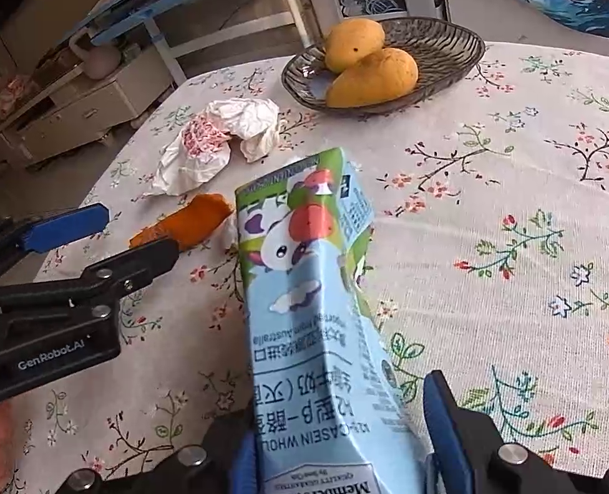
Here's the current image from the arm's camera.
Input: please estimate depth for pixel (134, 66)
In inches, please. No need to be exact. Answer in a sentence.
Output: The depth of pixel (134, 66) is 51 in.
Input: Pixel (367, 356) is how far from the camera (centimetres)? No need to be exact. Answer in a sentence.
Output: Pixel (367, 356) lies at roughly 10 cm from the camera.
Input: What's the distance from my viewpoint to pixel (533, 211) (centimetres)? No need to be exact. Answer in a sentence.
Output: The camera sees pixel (533, 211) at a depth of 15 cm.
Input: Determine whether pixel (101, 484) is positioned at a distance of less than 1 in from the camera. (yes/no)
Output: No.
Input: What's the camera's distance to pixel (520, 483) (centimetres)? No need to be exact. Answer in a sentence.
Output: Pixel (520, 483) sits 6 cm from the camera.
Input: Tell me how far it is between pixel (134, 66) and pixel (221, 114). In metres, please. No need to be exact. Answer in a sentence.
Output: Pixel (134, 66) and pixel (221, 114) are 1.38 m apart.
